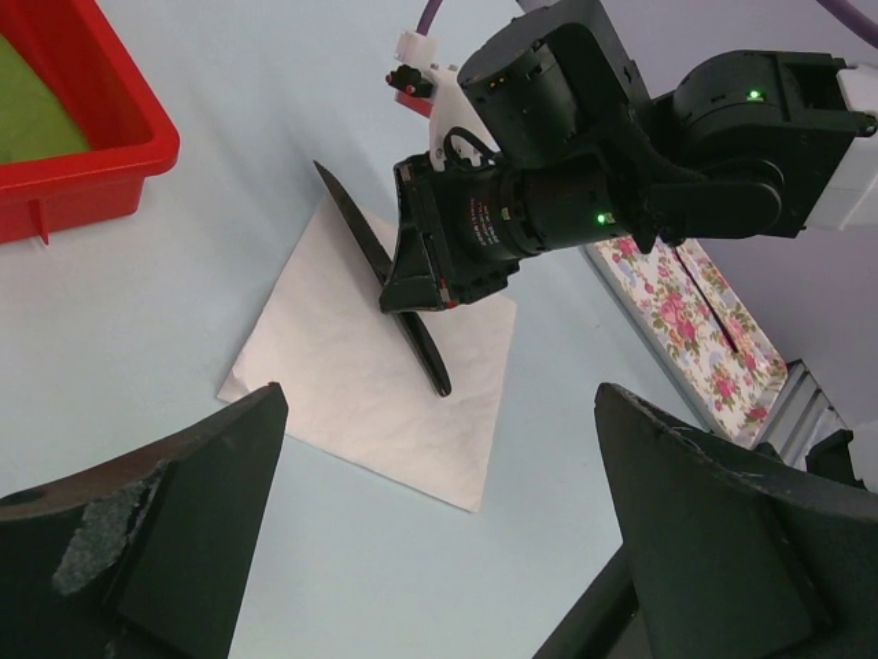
Compute the distance along the gripper's forward axis from the finger tips to the white paper napkin at <364, 404>. Roughly is fine.
123mm
how far away is the knife at <413, 328> from the camera in this shot
Roughly is fine.
419mm
left or right to line up w/ the white paper napkin at <364, 404>?
Left
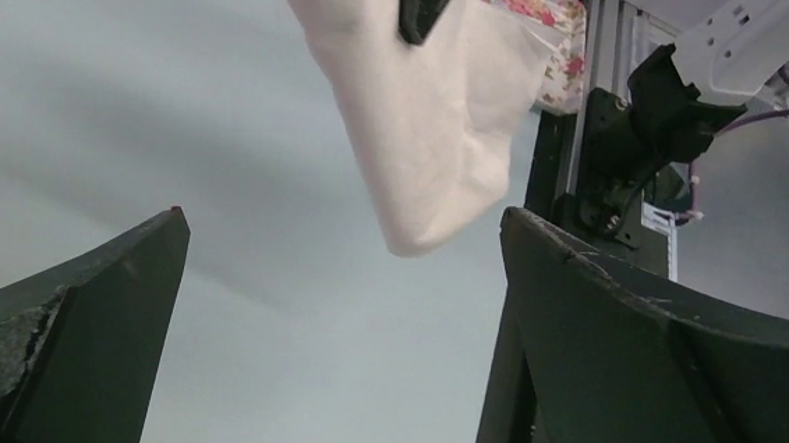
Compute the distance along the gripper's forward axis from the finger tips to the thin white paper napkin at <431, 112>. Roughly is fine.
68mm
left or right to line up w/ the thin white paper napkin at <431, 112>?
Right
